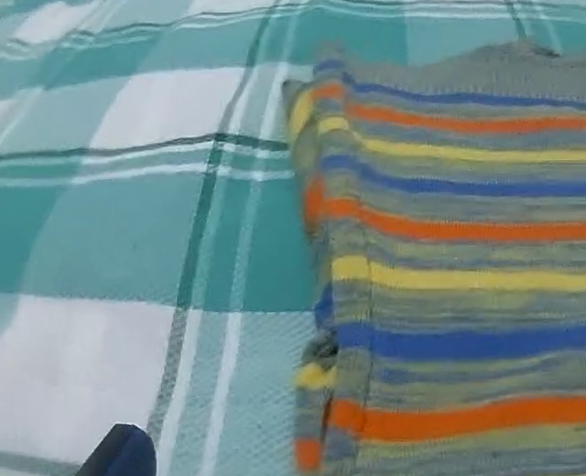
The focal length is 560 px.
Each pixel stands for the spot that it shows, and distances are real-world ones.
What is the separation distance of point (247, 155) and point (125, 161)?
6.3cm

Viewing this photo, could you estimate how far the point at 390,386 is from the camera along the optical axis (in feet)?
0.559

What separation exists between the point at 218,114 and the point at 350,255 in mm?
136

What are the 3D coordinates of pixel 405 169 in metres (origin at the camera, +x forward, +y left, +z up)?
(0.241, -0.048, 0.030)

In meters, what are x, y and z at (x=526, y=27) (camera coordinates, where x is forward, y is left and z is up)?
(0.337, -0.151, 0.143)

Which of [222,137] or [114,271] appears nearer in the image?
[114,271]

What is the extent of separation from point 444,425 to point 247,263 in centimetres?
9.8

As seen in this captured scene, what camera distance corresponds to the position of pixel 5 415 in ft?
0.590

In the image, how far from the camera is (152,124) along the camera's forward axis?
29.6 centimetres

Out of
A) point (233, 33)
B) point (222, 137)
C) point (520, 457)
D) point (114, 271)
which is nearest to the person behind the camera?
point (520, 457)

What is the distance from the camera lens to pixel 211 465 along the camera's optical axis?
16.3 centimetres

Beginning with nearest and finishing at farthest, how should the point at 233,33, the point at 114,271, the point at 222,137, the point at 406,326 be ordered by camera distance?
the point at 406,326 → the point at 114,271 → the point at 222,137 → the point at 233,33

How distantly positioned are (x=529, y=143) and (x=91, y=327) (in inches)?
8.32

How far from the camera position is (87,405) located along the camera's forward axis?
18.2 centimetres

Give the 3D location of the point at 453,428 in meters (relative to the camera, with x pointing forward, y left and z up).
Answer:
(0.158, -0.047, -0.057)

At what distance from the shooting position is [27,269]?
0.755ft

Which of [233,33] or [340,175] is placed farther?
[233,33]

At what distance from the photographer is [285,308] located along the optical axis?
0.202 meters

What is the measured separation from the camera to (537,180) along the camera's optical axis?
233 millimetres

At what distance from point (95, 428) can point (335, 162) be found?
0.138 meters

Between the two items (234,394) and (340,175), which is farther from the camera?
(340,175)

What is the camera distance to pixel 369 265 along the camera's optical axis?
0.192 meters

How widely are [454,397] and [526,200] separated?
0.330 feet
